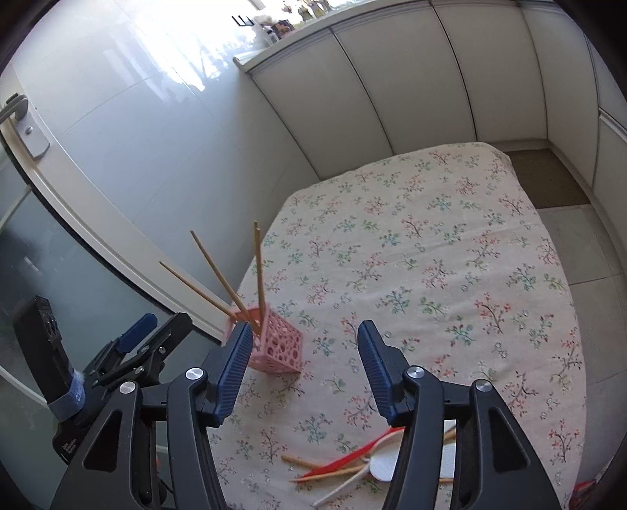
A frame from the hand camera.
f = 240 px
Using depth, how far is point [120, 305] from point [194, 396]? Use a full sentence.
From point [120, 305] to point [194, 396] it is 0.375 meters.

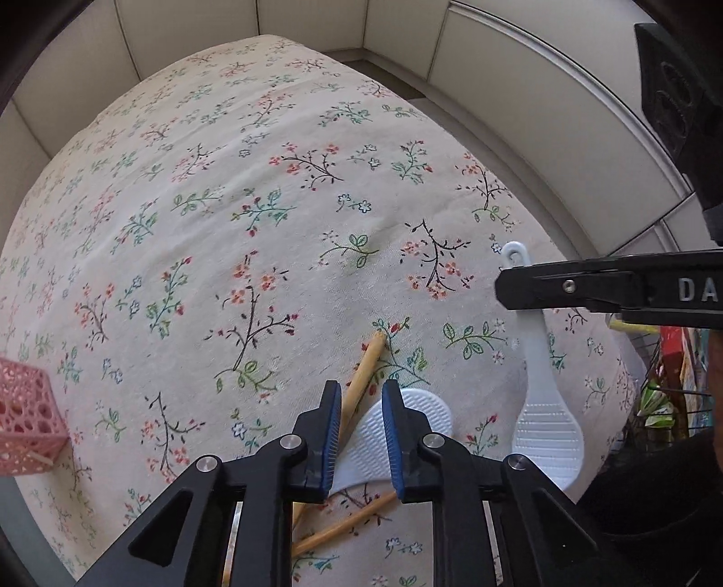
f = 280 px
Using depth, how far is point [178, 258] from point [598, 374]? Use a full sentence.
From point [178, 258] to point [598, 374] it is 0.326 meters.

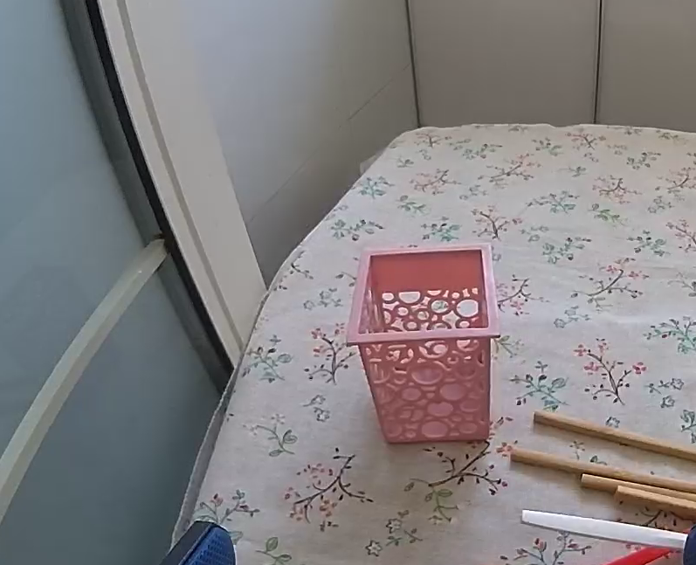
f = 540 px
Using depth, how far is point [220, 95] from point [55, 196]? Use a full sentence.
From point [220, 95] to point [55, 196] it is 0.339 meters.

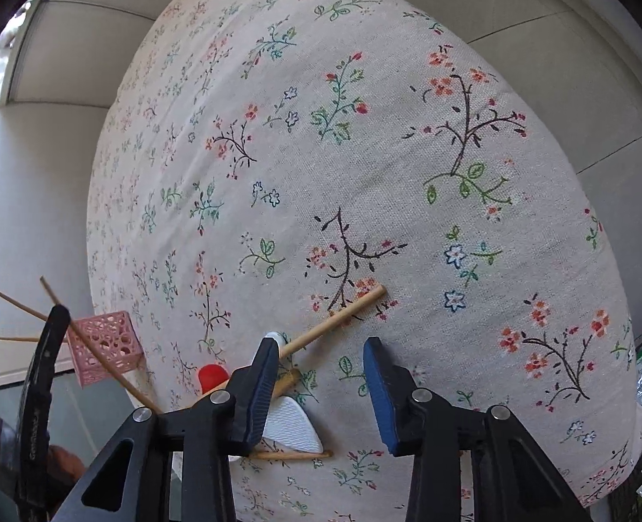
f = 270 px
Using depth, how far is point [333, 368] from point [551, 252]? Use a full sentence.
From point [333, 368] to point [551, 252] it is 0.120 meters.

